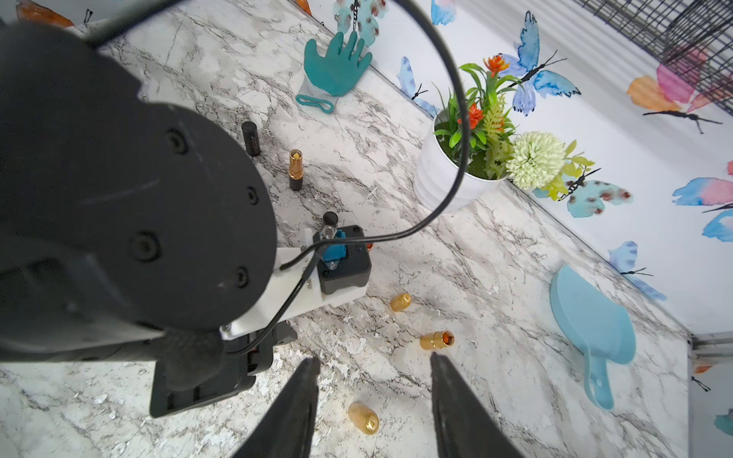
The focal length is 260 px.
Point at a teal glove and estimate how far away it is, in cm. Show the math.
Position in the image: (334, 72)
Edge pixels: (303, 65), (361, 76)
Size in the image = √((361 − 303)² + (76 − 65)²) = 59 px
True size ≈ 11.3 cm
Depth = focal length × true size / size in the image = 260 × 11.3 / 59 = 49.8 cm
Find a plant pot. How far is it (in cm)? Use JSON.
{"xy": [436, 172], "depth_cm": 35.1}
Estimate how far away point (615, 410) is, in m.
0.37
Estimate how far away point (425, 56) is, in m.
0.51
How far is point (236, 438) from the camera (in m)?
0.25
